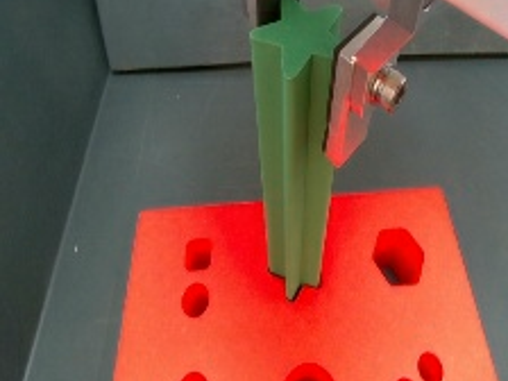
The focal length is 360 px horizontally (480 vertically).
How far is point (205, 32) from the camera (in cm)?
39.5
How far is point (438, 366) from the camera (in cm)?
20.8
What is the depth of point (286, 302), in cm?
22.7
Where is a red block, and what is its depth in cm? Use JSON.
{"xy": [400, 357], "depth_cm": 20.9}
